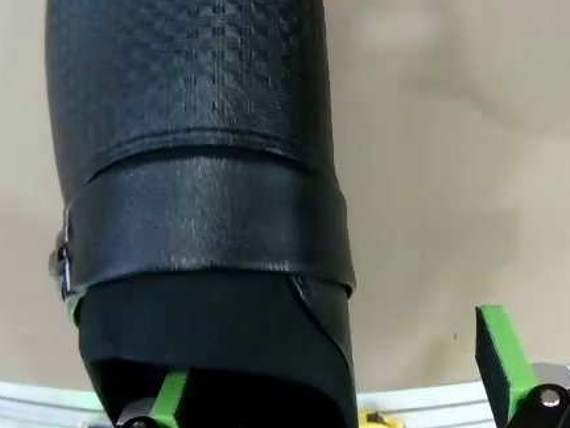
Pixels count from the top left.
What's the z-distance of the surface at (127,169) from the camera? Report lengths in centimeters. It's 9.8 cm away.
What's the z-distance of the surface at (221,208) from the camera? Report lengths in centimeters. It's 9.6 cm away.
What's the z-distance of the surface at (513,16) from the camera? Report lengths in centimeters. It's 15.2 cm away.
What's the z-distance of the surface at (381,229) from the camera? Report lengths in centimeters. It's 18.7 cm away.
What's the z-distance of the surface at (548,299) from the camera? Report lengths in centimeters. It's 20.1 cm away.
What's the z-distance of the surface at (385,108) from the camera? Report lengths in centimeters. It's 16.7 cm away.
